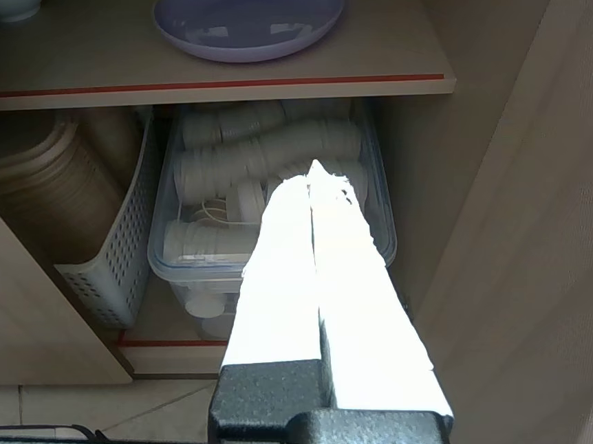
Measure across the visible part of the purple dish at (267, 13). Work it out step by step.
Actual size ≈ 19.9 cm
Opposite edges: (153, 13), (341, 13)
Size in the image = 341 − 153 = 188 px
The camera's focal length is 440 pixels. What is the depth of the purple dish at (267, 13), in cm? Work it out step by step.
Distance = focal length × actual size ÷ size in the image = 440 × 19.9 ÷ 188 = 46.6 cm
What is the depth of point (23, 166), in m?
0.491
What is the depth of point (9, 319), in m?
0.510
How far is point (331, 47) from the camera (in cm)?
44.0
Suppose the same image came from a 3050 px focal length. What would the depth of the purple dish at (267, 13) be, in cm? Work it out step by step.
Distance = focal length × actual size ÷ size in the image = 3050 × 19.9 ÷ 188 = 322.8 cm
